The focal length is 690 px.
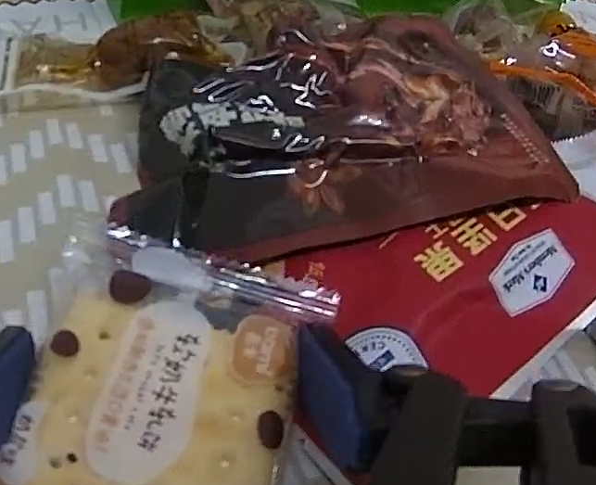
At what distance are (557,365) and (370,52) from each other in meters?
0.13

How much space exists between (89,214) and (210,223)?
0.04m

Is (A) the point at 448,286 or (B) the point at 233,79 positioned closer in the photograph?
(A) the point at 448,286

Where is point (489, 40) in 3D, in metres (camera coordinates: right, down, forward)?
(0.087, -0.086, 0.289)

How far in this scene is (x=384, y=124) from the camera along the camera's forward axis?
0.710ft

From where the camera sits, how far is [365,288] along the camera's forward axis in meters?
0.17

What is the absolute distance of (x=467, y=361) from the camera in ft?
0.53

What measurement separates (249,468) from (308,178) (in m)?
0.09

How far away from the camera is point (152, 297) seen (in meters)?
0.15

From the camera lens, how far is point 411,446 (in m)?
0.09

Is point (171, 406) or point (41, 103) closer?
point (171, 406)

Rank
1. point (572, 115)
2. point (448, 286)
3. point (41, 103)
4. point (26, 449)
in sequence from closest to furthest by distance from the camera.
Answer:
point (26, 449), point (448, 286), point (41, 103), point (572, 115)

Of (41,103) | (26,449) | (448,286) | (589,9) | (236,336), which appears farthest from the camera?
(589,9)

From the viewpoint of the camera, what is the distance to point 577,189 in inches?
8.54

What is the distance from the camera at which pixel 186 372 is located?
14.1 centimetres

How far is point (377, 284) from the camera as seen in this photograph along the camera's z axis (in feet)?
0.58

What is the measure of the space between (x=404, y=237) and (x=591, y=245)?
62 mm

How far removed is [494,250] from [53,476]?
0.420 feet

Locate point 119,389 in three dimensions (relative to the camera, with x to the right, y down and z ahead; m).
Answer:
(-0.035, 0.030, 0.135)

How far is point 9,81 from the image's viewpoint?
0.23m

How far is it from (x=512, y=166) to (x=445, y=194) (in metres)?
0.03

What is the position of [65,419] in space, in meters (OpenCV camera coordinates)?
(-0.045, 0.036, 0.128)

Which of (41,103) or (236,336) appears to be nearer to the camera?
(236,336)
